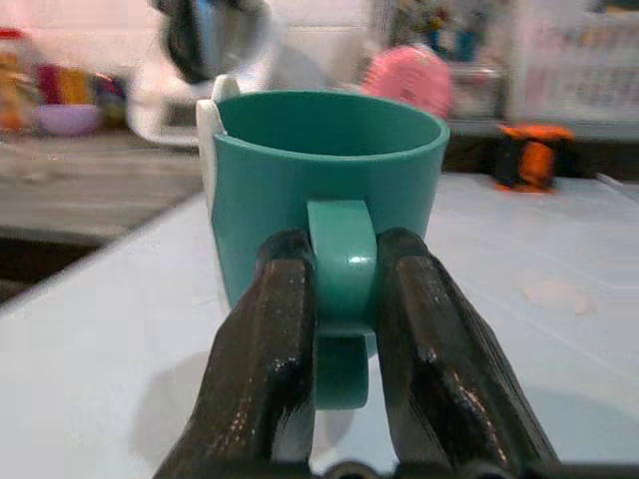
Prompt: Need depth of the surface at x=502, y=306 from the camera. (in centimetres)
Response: Roughly 28.5 cm.

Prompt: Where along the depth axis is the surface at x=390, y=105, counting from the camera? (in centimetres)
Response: Roughly 16.3 cm.

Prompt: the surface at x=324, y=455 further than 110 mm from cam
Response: Yes.

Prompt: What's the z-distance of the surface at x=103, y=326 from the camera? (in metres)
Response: Roughly 0.263 m.

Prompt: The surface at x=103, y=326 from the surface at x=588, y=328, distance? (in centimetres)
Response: Roughly 31.2 cm.

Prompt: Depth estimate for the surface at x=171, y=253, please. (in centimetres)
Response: Roughly 37.4 cm.

